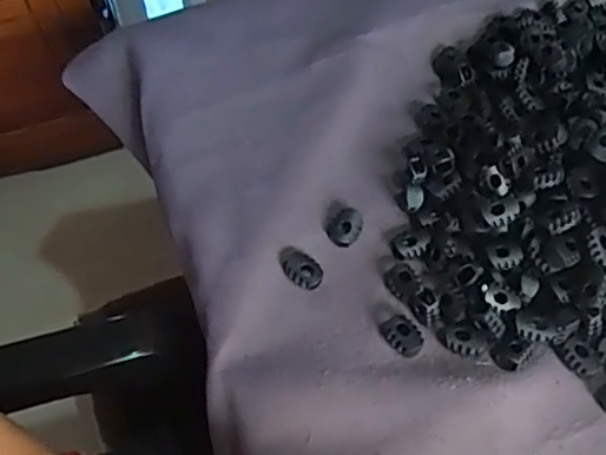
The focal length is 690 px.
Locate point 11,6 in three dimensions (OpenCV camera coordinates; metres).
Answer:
(-0.362, -0.275, 0.881)

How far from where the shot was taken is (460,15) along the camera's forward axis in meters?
0.49

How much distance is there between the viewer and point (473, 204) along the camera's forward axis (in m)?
0.38

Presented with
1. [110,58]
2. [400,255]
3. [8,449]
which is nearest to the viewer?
[8,449]

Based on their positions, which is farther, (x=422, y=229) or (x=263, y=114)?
(x=263, y=114)

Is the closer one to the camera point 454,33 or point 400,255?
point 400,255

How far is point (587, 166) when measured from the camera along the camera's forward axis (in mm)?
370

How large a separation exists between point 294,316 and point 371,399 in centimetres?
6.3

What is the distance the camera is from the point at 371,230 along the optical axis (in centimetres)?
40.1

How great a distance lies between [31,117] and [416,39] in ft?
2.47

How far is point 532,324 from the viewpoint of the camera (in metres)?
0.35

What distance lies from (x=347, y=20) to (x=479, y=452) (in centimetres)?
30.1

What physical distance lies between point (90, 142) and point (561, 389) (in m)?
0.95

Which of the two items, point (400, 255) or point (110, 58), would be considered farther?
point (110, 58)

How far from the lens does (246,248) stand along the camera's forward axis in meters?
0.40

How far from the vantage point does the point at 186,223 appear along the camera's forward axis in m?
0.41

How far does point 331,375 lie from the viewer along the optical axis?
351 millimetres

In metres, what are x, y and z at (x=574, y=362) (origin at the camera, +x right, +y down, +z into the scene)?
(0.141, 0.070, 0.349)

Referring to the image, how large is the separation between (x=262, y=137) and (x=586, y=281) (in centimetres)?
21.2

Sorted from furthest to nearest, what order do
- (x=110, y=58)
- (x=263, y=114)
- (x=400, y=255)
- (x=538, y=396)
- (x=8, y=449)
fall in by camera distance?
(x=110, y=58) > (x=263, y=114) > (x=400, y=255) > (x=538, y=396) > (x=8, y=449)

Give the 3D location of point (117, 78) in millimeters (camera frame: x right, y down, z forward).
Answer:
(-132, -107, 502)

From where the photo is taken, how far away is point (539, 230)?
0.36 meters

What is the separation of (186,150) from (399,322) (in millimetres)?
179
